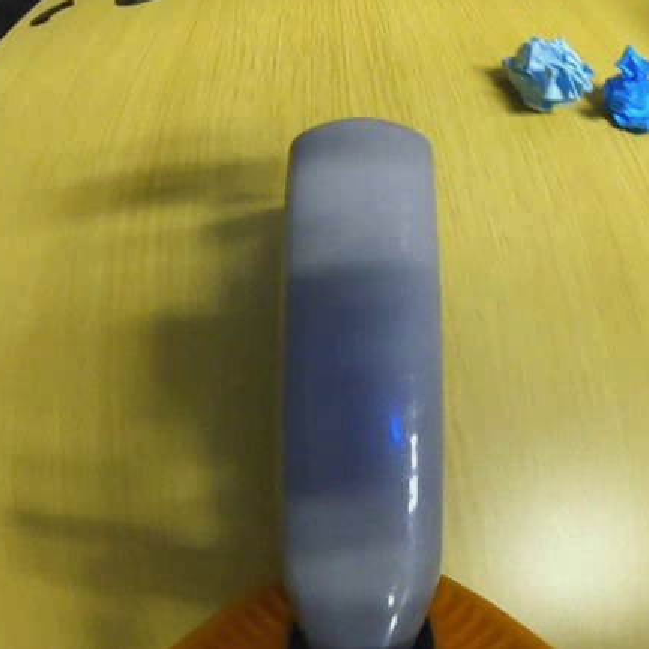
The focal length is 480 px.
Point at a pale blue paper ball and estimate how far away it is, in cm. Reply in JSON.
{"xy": [549, 72], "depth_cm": 17.5}
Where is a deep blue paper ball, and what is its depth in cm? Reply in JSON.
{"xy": [634, 93], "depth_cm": 18.6}
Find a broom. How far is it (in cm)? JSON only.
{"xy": [362, 376], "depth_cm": 10.6}
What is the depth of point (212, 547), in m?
0.149
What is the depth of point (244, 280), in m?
0.175
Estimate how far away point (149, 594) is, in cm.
14.2
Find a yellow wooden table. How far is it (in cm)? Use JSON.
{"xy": [95, 331], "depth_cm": 16.8}
